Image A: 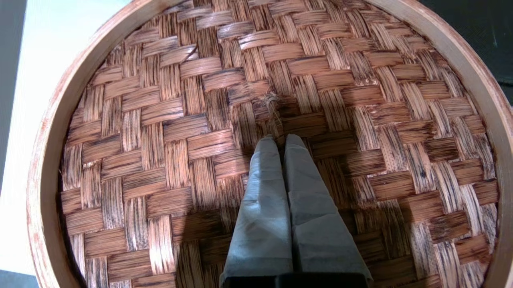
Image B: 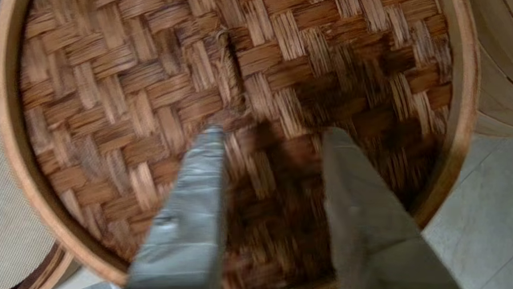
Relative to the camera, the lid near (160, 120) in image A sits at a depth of 16 centimeters.
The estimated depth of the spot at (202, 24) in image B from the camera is 20 centimeters.
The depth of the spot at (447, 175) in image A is 15 centimeters.
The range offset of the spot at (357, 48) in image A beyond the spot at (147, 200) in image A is 3 centimeters.
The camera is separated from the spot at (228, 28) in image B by 20 centimeters.
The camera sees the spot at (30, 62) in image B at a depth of 21 centimeters.
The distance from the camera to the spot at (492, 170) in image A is 15 centimeters.
